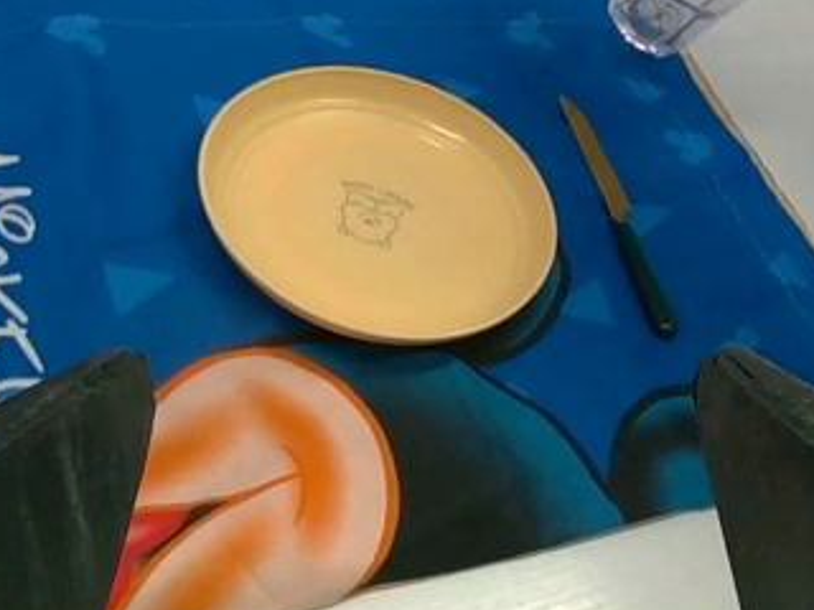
which way to nudge the arm for the plate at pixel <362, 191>, left or right
Left
Can you tell me the distance from the gripper's fingers to the placemat at pixel <6, 224>? [cm] A rough figure will do.
40 cm
If we only count the gripper's forward direction, how far is the plate from the fingertips? [cm] A rough figure will do.
30 cm
